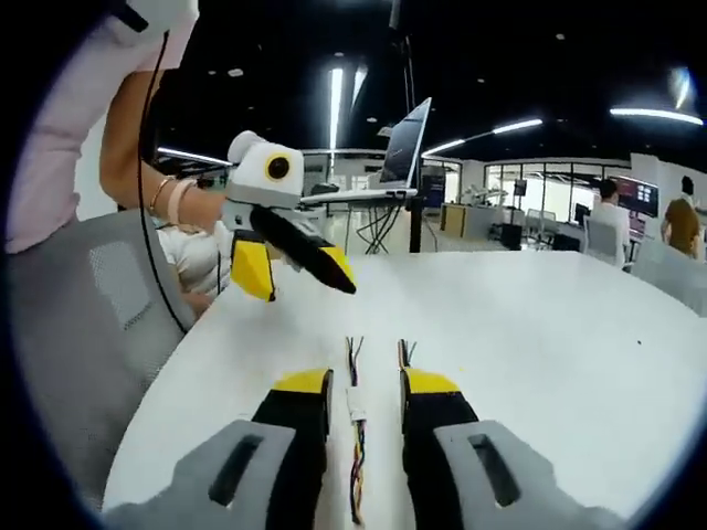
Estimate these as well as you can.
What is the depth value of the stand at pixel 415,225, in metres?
0.730 m.
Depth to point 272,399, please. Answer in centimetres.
7.8 cm.
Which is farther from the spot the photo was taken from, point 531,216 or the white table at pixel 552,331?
Point 531,216.
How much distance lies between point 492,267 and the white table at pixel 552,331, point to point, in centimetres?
27.3 cm.
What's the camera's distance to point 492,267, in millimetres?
475 mm.
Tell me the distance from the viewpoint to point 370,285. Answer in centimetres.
37.9 cm.
